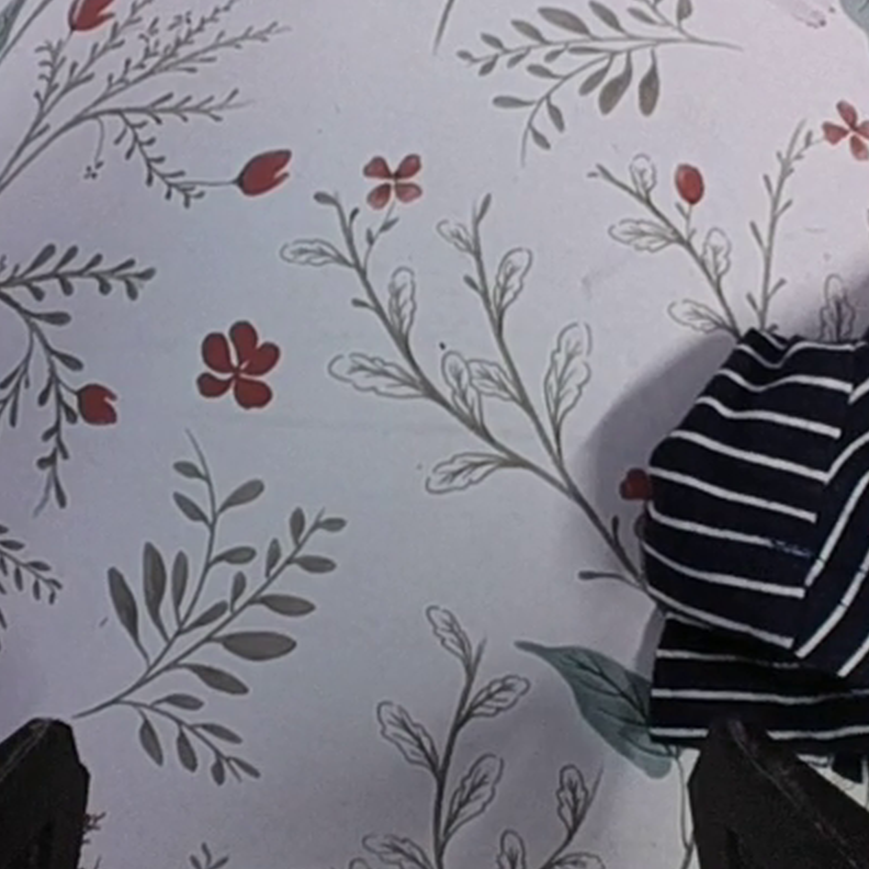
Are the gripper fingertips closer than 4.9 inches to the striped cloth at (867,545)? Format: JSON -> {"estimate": true}
